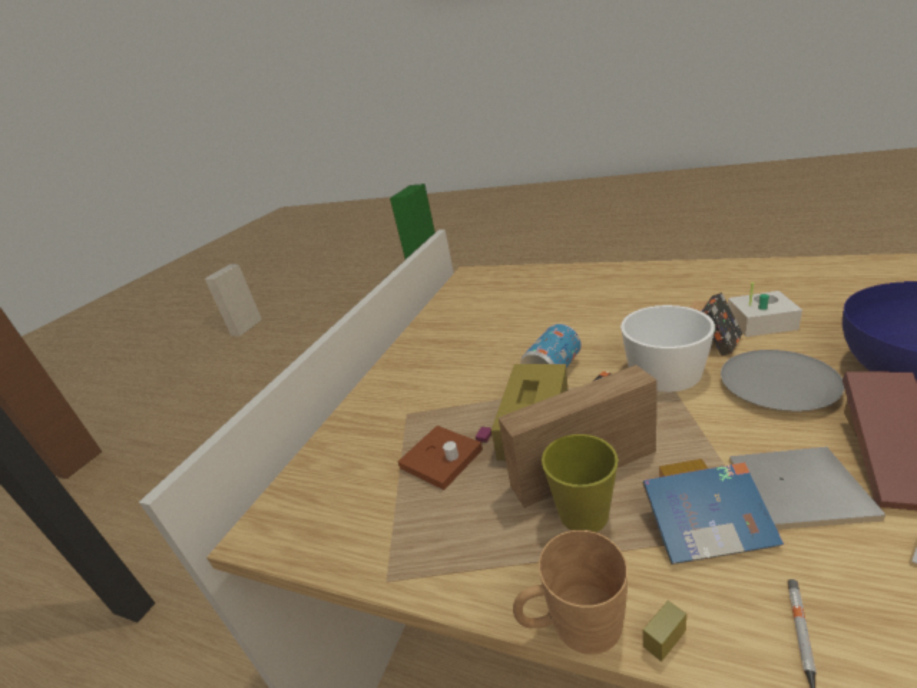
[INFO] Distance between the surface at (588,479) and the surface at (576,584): 5 inches
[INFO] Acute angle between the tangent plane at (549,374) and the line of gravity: 90 degrees
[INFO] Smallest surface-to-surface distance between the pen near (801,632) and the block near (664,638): 4 inches
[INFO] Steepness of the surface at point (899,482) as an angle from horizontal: 22 degrees
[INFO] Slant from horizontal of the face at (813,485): 0 degrees
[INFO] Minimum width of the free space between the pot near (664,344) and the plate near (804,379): 1 inch
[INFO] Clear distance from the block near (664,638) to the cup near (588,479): 5 inches
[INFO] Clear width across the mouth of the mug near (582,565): 3 inches
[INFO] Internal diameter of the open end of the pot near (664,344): 5 inches
